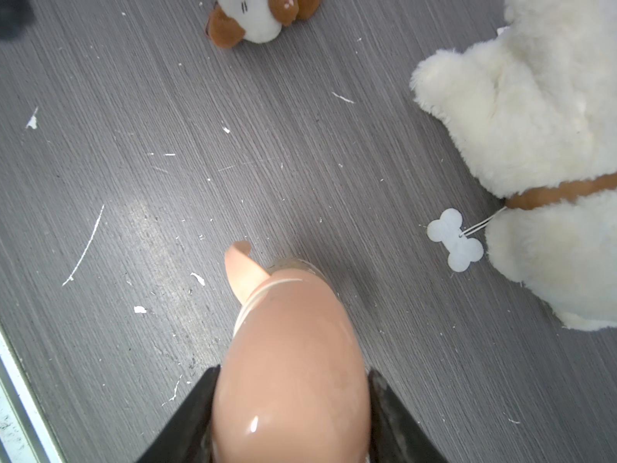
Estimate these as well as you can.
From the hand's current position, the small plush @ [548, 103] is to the right.
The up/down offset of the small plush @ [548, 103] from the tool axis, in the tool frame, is 3.3 inches up.
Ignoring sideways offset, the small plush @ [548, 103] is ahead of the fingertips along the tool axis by 5.0 inches.
